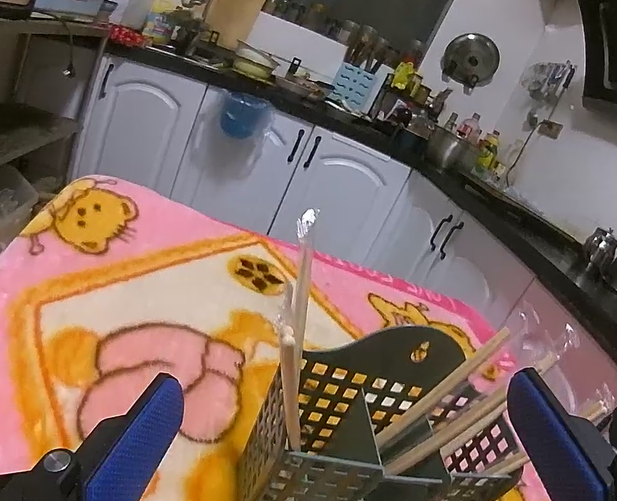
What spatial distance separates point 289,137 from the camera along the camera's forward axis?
138.9cm

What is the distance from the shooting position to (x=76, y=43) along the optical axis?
3.643 feet

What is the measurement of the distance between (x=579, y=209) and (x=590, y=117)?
1.423 ft

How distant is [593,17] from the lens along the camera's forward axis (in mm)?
1040

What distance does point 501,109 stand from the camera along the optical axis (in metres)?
1.88

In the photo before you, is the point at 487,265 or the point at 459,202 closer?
the point at 487,265

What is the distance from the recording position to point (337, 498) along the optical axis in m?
0.21

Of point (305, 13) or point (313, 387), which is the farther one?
point (305, 13)

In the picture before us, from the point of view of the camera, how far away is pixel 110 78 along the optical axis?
4.004ft

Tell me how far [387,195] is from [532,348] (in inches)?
36.39

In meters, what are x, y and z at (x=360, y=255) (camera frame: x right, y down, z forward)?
(0.209, 0.019, 1.609)

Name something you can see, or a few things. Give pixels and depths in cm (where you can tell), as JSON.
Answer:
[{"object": "pink cartoon blanket", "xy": [16, 312], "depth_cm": 30.0}, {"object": "dark green perforated utensil holder", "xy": [340, 481], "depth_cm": 19.8}, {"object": "black countertop", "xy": [568, 247]}]

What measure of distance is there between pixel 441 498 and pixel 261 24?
6.302 feet

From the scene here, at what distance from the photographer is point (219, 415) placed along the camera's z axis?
1.033ft

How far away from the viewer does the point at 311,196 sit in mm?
1491

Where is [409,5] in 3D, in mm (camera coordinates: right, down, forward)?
(493, -1273, 1740)

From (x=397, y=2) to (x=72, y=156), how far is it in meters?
1.67

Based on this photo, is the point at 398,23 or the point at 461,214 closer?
the point at 461,214
